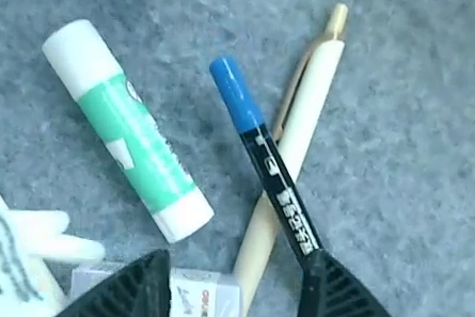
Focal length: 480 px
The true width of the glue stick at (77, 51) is 1.9 cm.
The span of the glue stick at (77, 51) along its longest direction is 8.3 cm.
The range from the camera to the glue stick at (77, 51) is 16.4 cm.
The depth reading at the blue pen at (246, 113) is 16.3 cm.
